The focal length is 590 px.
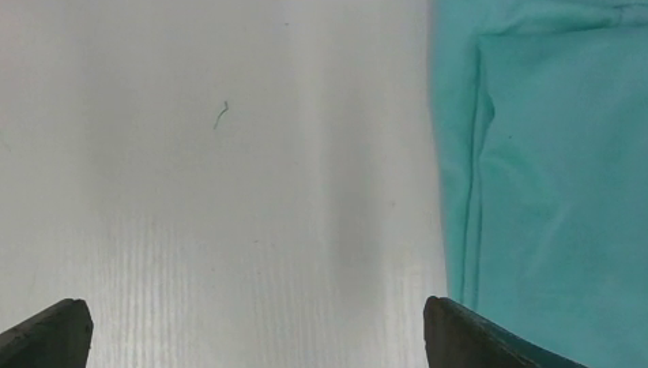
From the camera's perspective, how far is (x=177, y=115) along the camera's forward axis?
0.325 metres

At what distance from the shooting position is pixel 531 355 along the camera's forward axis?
10.5 centimetres

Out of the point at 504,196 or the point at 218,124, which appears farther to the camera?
the point at 218,124

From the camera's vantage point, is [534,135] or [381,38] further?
[381,38]

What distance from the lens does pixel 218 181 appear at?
1.059ft

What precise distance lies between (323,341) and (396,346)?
0.040 metres

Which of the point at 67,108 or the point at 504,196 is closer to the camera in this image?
the point at 504,196

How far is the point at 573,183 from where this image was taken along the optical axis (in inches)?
12.09

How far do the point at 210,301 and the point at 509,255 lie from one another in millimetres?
158

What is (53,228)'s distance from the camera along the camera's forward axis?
320 millimetres

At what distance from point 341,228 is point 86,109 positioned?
0.517 ft

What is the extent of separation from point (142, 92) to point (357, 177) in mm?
129

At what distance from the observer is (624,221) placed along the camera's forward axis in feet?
1.008

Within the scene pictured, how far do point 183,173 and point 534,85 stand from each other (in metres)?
0.185

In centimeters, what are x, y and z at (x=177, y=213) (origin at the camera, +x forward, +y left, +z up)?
(32.1, 8.2, -1.6)

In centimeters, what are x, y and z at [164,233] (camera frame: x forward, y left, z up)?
(32.0, 9.0, -2.8)

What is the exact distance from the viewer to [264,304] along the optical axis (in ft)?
1.042

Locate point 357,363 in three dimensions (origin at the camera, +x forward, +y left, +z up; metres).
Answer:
(0.316, -0.018, -0.097)

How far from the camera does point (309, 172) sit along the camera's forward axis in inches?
12.73

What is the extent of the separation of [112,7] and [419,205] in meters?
0.203

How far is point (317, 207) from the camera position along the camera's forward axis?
1.056ft
